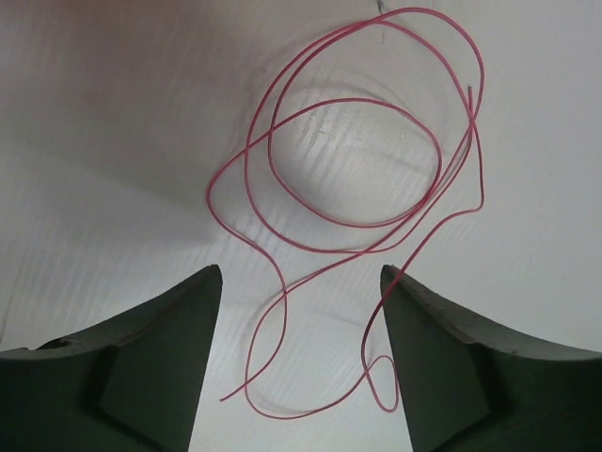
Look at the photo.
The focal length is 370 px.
Depth reading at point column 372, row 360? A rough figure will do.

0.23 meters

Checking: how far is point column 531, row 165 from point column 186, row 374? A rough figure will do.

0.19 meters

Taking depth into account, what's the distance between point column 372, row 360 and point column 4, row 119? A rough figure will do.

0.21 meters

What distance separates point column 4, row 119 from the camera? A rough figure will do.

0.13 meters

the depth at point column 186, row 374? A rough figure will do.

0.11 meters

Which is the more faraway one, point column 175, row 314 or point column 531, row 165?

point column 531, row 165

How far does the camera sit from point column 35, row 215? A rough figure will do.

0.14 meters

Find the depth of point column 503, row 153. A rough figure will do.

0.18 meters

